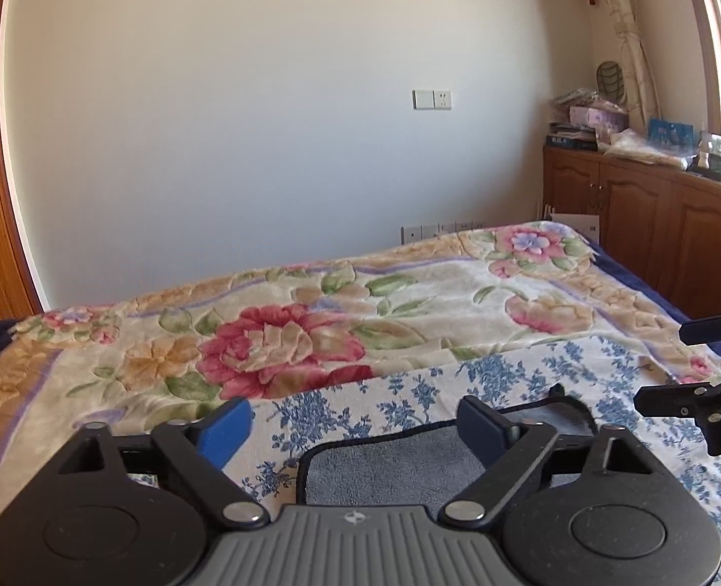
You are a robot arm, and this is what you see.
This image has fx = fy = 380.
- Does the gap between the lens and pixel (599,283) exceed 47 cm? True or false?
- true
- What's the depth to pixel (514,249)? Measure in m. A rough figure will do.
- 0.81 m from the camera.
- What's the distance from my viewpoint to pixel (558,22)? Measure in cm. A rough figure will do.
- Around 131 cm.
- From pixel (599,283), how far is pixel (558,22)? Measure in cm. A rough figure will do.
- Estimated: 157 cm.
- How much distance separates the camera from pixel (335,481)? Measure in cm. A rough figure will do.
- About 30 cm.
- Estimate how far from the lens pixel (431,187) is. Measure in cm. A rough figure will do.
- 155 cm or so.
